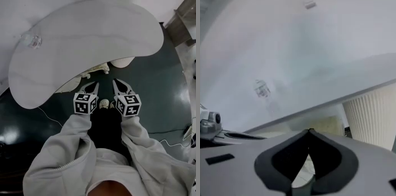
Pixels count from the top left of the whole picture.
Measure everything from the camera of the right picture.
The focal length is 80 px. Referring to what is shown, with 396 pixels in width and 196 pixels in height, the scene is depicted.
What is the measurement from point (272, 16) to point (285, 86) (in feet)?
2.05

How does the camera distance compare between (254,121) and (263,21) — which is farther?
(254,121)

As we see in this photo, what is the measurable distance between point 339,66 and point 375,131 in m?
0.50

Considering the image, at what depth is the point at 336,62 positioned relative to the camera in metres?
0.57

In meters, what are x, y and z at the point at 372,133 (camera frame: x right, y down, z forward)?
(0.324, 0.173, 0.286)

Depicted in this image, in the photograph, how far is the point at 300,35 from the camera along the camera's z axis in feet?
1.79

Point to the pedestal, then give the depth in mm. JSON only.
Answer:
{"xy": [375, 113], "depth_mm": 235}

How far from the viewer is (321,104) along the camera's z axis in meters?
0.22

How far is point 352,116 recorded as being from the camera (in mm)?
328

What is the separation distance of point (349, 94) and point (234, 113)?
1361 mm

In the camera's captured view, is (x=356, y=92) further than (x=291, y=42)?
No

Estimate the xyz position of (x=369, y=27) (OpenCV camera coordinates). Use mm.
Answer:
(554, -546, 387)

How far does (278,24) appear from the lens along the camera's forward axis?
1.757ft

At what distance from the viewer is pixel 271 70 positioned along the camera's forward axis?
2.323ft

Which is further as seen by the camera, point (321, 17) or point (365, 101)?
point (321, 17)

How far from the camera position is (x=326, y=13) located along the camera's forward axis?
0.43 metres

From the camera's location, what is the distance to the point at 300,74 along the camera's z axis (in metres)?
0.67

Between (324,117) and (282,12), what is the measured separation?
100.8 cm
